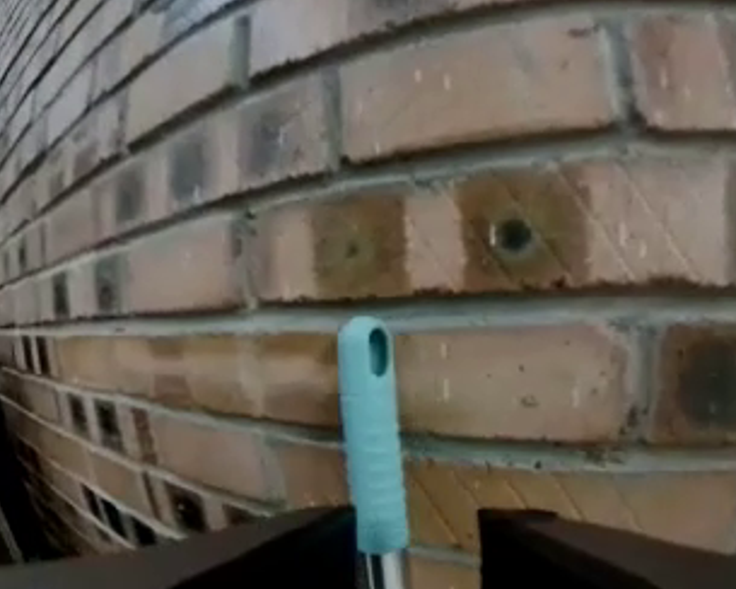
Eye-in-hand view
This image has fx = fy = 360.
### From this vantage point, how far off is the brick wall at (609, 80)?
10.9 cm

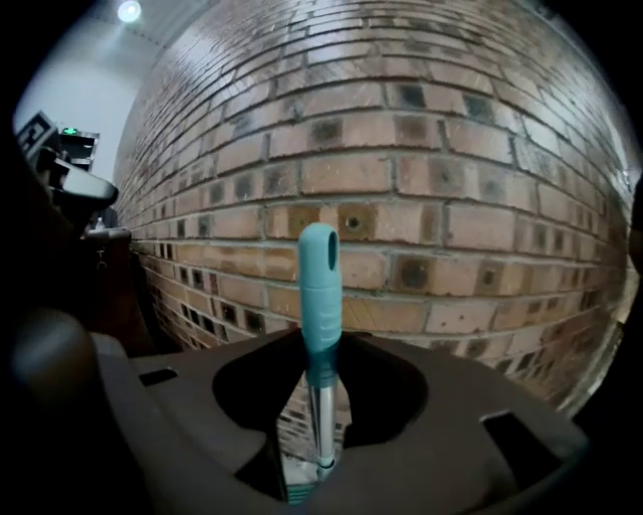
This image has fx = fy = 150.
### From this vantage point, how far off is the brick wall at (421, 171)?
14.7 cm

